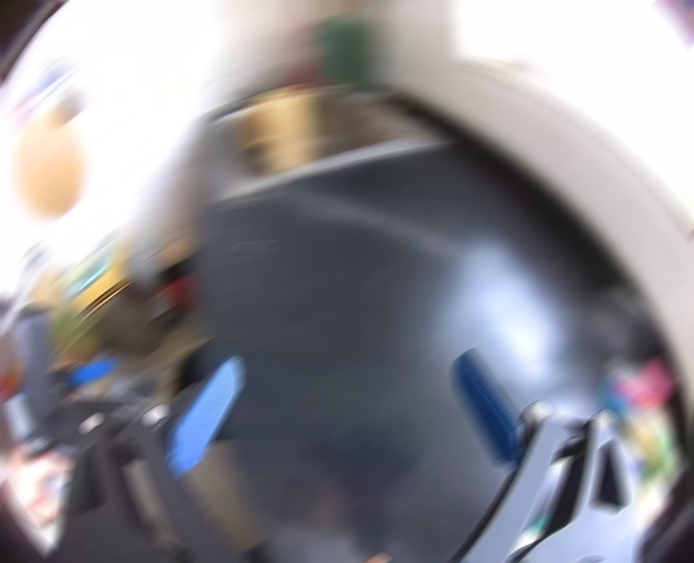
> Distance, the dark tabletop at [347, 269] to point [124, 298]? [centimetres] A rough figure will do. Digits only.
109
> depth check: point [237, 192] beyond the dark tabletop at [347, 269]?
Yes
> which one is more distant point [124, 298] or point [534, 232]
point [124, 298]
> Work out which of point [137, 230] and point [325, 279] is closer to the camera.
point [325, 279]
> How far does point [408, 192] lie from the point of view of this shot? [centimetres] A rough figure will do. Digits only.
35
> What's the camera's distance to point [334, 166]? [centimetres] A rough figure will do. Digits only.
40
